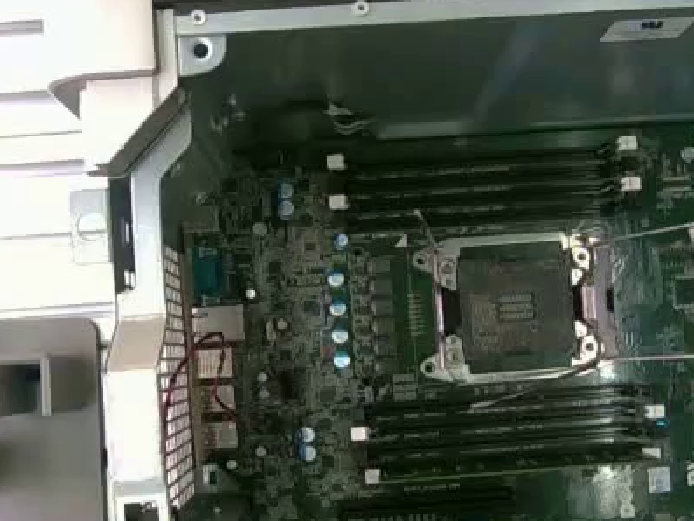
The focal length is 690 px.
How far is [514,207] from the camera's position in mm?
365

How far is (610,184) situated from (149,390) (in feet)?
0.864

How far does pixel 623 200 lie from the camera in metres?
0.359

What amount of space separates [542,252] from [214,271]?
17.0cm

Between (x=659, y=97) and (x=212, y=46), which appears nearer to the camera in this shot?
(x=212, y=46)

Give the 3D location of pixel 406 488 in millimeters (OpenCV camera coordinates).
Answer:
(30, 117, 345)

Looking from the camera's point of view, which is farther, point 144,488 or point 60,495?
point 60,495

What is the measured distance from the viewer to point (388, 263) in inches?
14.03

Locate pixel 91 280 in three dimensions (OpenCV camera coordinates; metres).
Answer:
(-0.139, 0.011, 0.376)

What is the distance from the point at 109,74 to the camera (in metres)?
0.215

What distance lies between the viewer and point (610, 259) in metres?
0.359

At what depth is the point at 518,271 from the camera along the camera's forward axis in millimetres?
359

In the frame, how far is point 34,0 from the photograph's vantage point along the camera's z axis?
0.395 metres

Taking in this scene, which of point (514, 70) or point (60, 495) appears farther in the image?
point (60, 495)

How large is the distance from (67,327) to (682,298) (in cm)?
32.7

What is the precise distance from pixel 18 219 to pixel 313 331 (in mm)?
174

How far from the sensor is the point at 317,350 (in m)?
0.354
